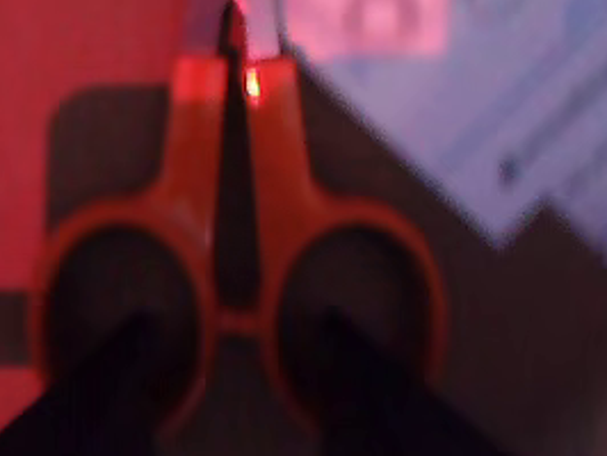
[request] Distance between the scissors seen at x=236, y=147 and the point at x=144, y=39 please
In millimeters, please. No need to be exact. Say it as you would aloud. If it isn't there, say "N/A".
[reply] eighteen millimetres
